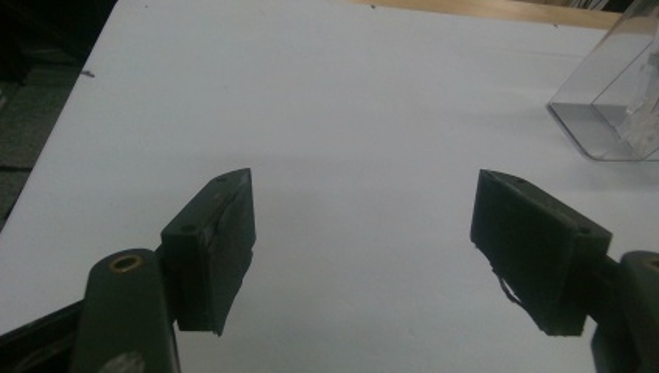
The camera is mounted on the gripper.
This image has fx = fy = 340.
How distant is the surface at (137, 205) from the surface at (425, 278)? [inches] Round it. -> 5 in
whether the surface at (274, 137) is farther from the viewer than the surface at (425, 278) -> yes
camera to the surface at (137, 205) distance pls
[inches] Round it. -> 6 in
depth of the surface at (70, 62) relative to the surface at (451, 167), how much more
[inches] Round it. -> 36 in
